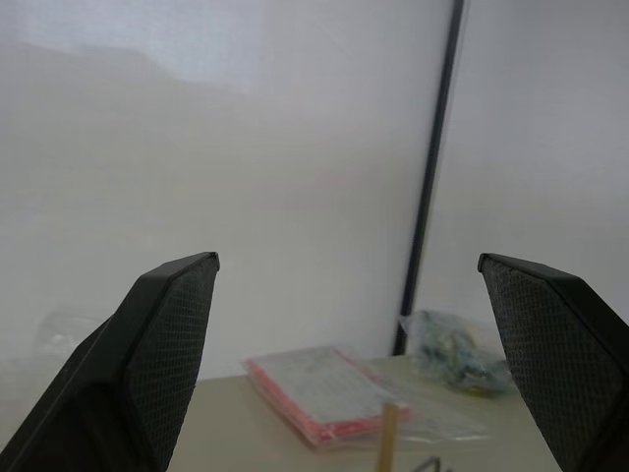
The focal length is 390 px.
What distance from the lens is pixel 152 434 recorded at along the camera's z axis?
0.215ft

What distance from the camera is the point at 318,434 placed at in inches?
17.83

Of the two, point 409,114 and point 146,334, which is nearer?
point 146,334

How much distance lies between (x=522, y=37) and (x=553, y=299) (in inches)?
35.70

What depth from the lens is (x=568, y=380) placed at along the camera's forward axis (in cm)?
7.0

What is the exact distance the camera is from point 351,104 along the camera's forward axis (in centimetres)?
77.6

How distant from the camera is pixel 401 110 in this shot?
0.846 m

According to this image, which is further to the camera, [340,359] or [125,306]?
[340,359]

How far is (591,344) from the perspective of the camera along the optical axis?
0.065 meters

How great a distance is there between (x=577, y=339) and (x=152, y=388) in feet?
0.244

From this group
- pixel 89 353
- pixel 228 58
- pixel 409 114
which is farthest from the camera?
pixel 409 114

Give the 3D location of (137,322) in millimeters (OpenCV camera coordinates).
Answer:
(-30, 14, 65)

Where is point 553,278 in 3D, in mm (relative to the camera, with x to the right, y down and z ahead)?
(48, 8, 77)

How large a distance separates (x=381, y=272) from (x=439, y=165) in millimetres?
289

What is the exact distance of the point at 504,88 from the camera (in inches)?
31.76

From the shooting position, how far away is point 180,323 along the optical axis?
0.253ft

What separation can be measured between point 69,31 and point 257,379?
21.02 inches

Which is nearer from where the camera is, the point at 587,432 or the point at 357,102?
the point at 587,432

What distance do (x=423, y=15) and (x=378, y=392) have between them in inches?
30.24

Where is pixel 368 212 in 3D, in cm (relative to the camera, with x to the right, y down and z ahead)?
(11.6, -5.5, 84.5)

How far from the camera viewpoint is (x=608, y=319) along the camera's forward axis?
0.220 feet

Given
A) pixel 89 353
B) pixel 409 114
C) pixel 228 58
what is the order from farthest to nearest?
pixel 409 114 > pixel 228 58 > pixel 89 353
